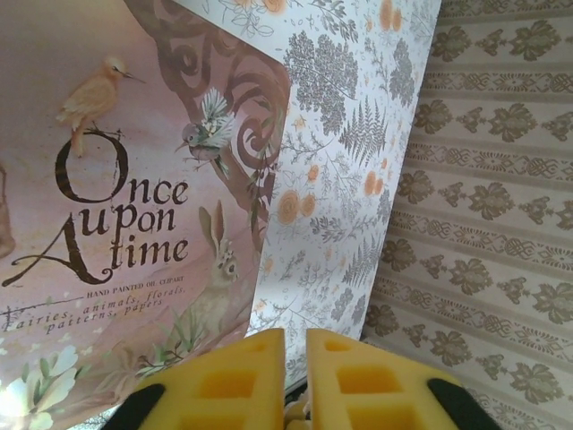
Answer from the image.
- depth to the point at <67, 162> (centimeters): 12.0
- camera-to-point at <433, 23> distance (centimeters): 62.6
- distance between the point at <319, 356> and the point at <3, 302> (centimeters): 10.8
